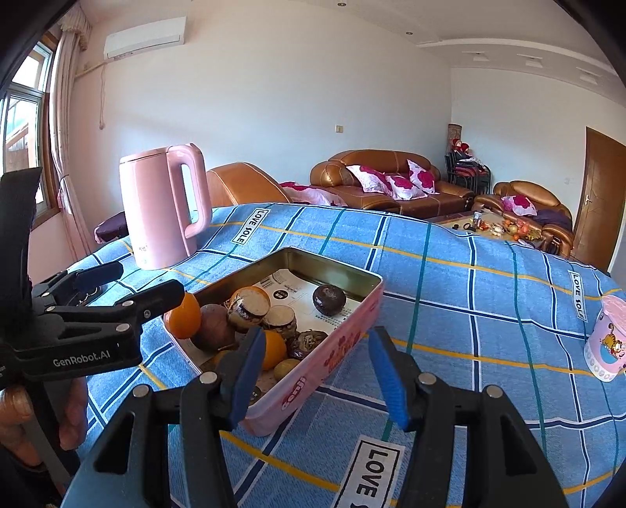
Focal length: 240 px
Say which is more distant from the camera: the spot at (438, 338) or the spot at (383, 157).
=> I'd go with the spot at (383, 157).
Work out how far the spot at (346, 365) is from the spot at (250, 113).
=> It comes to 242.3cm.
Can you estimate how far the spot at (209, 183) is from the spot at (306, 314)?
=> approx 131.7cm
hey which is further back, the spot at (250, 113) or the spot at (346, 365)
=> It's the spot at (250, 113).
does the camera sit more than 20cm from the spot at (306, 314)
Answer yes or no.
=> yes
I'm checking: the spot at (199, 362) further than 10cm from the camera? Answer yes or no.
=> yes
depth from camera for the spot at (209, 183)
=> Roughly 128.5cm.
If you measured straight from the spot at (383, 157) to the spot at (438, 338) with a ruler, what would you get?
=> About 284.9cm apart.
